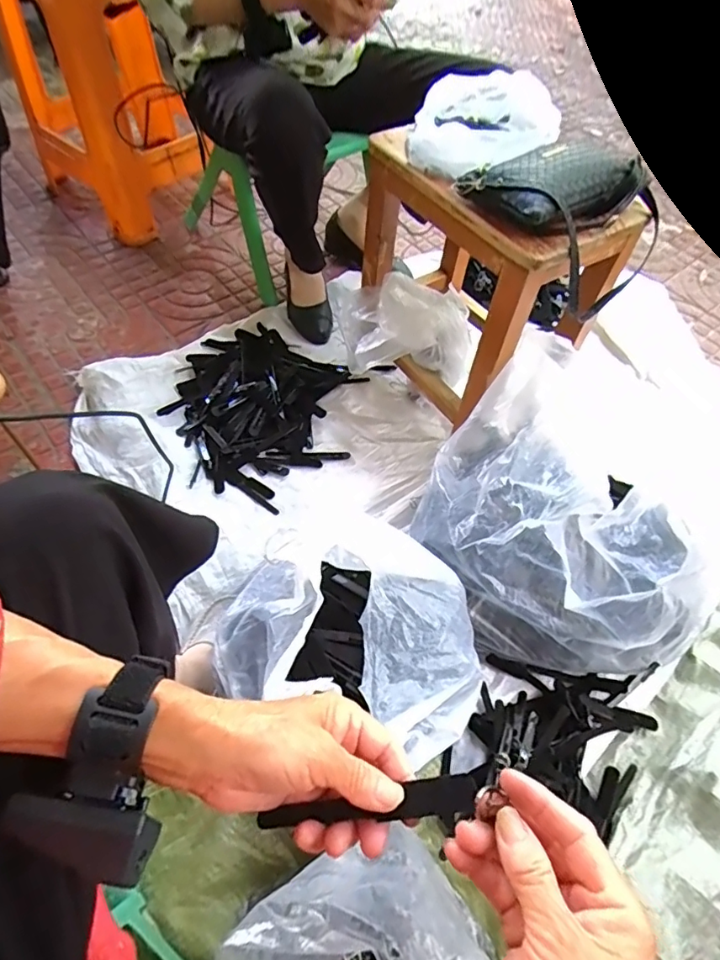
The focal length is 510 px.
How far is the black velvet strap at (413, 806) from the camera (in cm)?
28.2
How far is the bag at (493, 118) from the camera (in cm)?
65.0
